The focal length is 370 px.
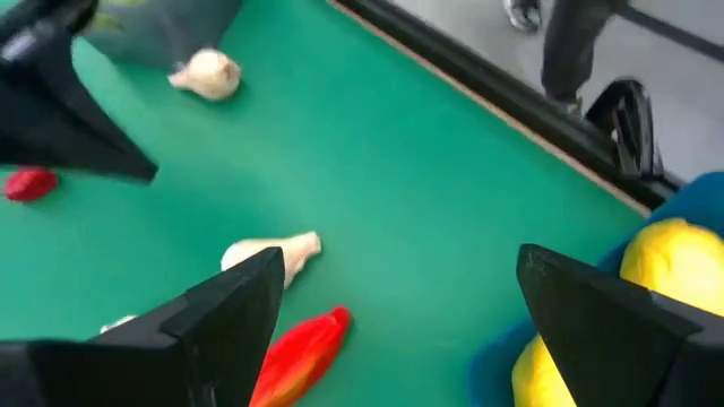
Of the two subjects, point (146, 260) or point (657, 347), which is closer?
point (657, 347)

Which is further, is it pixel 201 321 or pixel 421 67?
pixel 421 67

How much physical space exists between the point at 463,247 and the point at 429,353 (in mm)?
76

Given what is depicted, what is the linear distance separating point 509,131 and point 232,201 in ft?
0.75

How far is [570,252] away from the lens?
253 mm

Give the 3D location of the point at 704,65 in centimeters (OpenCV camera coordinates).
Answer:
(117.6, -47.4, 125.4)

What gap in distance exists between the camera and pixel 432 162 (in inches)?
11.45

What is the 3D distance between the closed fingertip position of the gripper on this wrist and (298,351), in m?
0.14

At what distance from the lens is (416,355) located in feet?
0.78

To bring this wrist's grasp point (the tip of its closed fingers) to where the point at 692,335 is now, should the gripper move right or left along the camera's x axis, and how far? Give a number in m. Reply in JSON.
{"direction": "right", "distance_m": 0.042}

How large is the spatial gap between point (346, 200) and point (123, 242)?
18.2 cm

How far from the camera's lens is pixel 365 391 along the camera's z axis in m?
0.23

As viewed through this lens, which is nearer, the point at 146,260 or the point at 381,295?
the point at 381,295

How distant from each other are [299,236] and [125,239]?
0.491 feet

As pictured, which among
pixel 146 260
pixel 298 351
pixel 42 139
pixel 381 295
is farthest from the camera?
pixel 146 260

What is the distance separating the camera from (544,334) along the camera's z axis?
0.307 ft

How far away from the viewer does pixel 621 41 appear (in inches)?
52.37

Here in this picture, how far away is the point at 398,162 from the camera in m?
0.29

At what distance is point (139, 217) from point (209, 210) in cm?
6.0

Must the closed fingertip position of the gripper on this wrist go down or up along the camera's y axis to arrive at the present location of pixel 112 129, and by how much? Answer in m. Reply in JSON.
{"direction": "up", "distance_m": 0.059}

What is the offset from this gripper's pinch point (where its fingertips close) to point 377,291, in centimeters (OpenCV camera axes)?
(0.1, 4.3, 14.8)

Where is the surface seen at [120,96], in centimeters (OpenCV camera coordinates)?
(-23.3, -10.3, 35.4)

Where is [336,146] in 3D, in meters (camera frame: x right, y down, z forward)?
(-0.020, -0.047, 0.306)

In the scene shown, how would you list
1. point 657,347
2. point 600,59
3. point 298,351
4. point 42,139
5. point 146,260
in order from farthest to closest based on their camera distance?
point 600,59
point 146,260
point 298,351
point 42,139
point 657,347

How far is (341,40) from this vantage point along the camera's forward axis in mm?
351

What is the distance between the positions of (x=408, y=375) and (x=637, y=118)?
23.0 cm

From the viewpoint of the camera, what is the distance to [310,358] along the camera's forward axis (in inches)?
8.70
